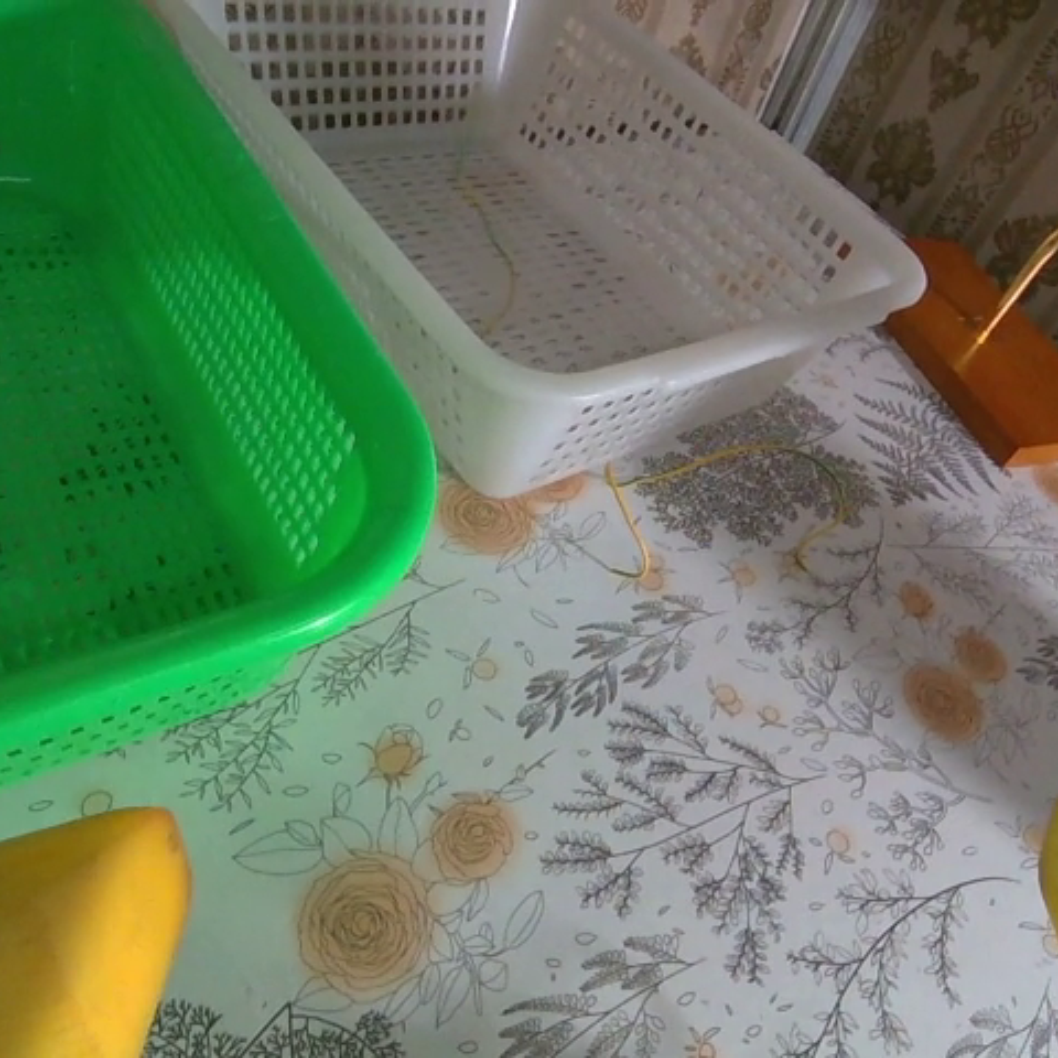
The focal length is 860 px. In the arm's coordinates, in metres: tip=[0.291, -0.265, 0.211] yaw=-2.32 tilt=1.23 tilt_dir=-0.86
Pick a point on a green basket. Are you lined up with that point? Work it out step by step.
Green basket: at (159, 472)
Going straight down, the gripper lands: below the image
Error right in the image ≈ -0.127 m
Error up in the image ≈ 0.207 m
Image right, in the arm's axes = (cos(yaw), sin(yaw)) = (cos(-2.32), sin(-2.32)) = (-0.681, -0.732)
Image up, in the arm's axes = (-sin(yaw), cos(yaw)) = (0.732, -0.681)
Move = error right · image right + error up · image up = -0.127 · (-0.681, -0.732) + 0.207 · (0.732, -0.681) = (0.238, -0.048) m
Target = tip + move = (0.291, -0.265) + (0.238, -0.048) = (0.529, -0.313) m
Distance to move = √(0.238² + (-0.048)²) = 0.243 m
Lined up (within 0.02 m)? 0.243 ≥ 0.02, so no
